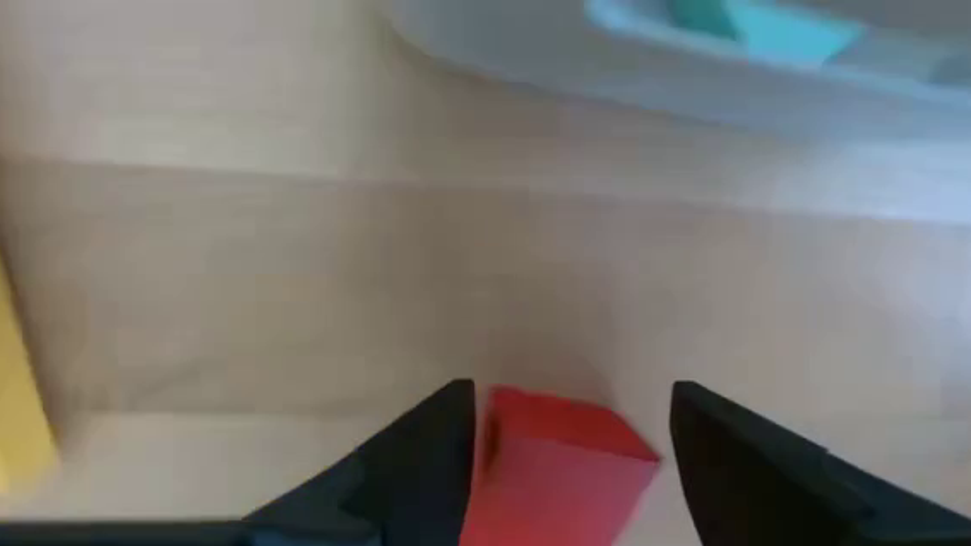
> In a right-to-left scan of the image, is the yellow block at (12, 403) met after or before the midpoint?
After
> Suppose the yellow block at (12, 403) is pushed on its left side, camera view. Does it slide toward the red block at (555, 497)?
Yes
